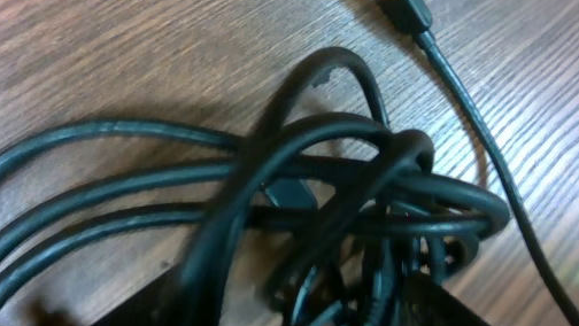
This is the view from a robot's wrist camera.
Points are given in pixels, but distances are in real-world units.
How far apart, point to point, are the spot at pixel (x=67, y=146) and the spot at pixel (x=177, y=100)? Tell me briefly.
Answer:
Approximately 0.036 metres.
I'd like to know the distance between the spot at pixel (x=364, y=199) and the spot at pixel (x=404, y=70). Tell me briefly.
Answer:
Close to 0.094 metres.
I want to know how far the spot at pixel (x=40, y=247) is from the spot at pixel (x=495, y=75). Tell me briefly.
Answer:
About 0.200 metres.
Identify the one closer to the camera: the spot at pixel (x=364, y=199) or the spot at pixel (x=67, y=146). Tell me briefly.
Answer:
The spot at pixel (x=364, y=199).
